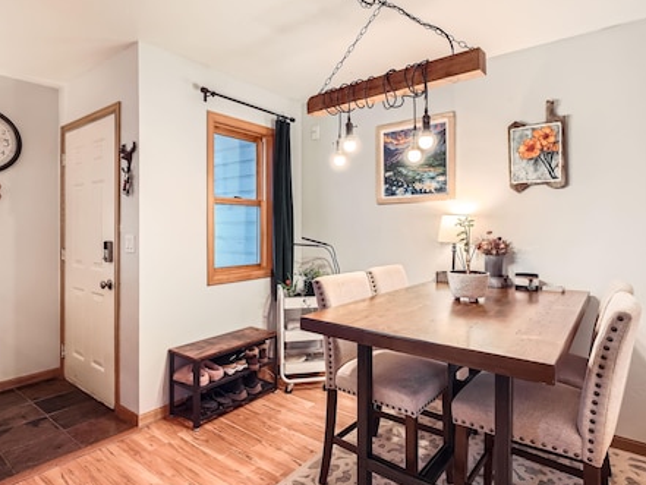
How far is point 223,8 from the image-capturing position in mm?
2151

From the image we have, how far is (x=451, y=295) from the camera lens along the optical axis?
2333 millimetres

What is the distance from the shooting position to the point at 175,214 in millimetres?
2817

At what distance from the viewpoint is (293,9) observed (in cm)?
214

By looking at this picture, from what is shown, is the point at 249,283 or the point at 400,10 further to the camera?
the point at 249,283

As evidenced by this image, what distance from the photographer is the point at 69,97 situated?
3.34 meters

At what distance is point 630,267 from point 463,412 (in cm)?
157

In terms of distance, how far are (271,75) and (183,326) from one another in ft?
6.87

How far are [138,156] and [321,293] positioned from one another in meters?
1.58

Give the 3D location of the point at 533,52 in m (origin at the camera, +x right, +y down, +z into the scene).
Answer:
(1.43, -1.29, 2.56)

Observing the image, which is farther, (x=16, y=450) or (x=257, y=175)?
(x=257, y=175)

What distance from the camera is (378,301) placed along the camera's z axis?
2.13 meters

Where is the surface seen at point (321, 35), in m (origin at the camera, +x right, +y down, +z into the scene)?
(-0.01, -1.33, 2.45)

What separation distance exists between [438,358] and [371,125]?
8.16ft

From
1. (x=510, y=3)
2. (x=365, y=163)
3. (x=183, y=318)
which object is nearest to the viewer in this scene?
(x=510, y=3)

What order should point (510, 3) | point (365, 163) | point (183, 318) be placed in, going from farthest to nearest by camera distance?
1. point (365, 163)
2. point (183, 318)
3. point (510, 3)

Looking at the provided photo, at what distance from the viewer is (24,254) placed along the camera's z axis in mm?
3335

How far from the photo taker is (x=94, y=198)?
3054mm

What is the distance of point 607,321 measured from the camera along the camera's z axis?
52.5 inches

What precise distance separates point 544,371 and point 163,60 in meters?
2.88

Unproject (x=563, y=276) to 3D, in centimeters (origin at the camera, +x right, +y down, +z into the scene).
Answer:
(157, 22, 252)

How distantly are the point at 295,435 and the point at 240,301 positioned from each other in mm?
1229

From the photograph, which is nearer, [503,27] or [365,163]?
[503,27]
